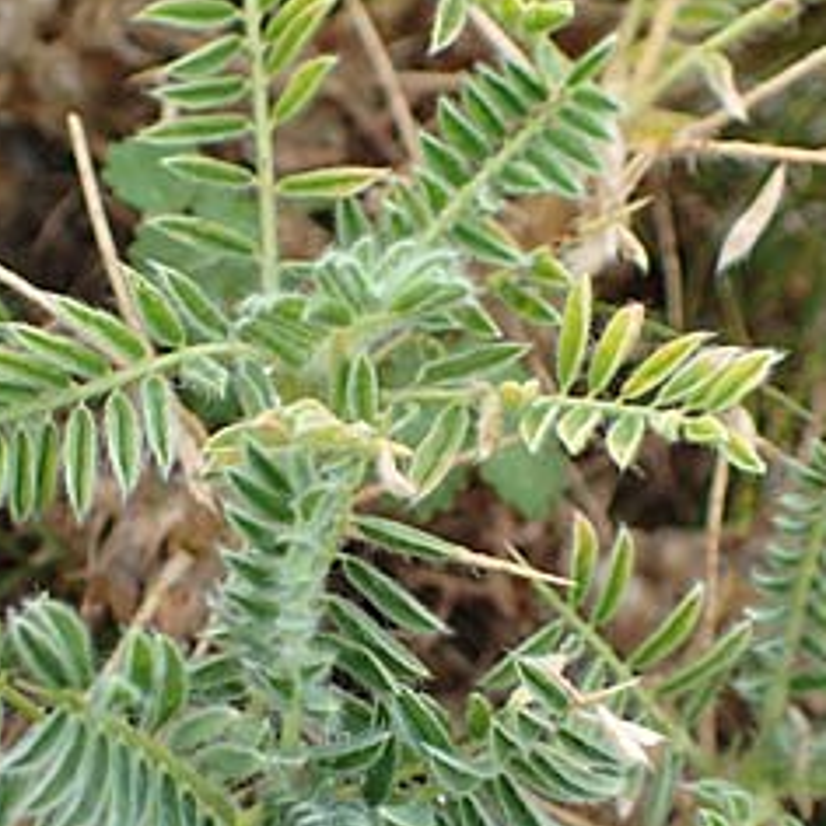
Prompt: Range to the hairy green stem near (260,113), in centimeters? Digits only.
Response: 42.7

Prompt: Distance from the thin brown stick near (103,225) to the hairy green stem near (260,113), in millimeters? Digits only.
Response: 25

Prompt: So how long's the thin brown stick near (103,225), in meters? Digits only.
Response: 0.030

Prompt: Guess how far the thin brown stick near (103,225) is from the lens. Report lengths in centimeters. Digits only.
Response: 43.8

